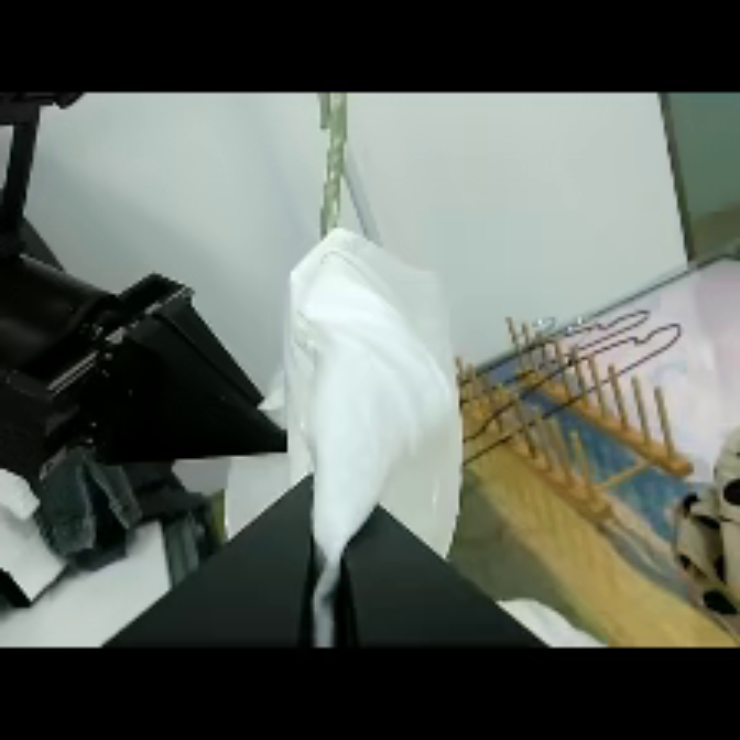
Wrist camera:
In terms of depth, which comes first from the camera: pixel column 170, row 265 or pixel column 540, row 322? pixel column 170, row 265
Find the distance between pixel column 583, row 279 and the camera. 124.7cm
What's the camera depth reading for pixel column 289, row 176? 107.1cm
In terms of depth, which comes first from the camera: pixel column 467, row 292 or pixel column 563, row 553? pixel column 563, row 553
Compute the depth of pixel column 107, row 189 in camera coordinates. 102.6cm
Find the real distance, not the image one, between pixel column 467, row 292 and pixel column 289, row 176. 34.4cm
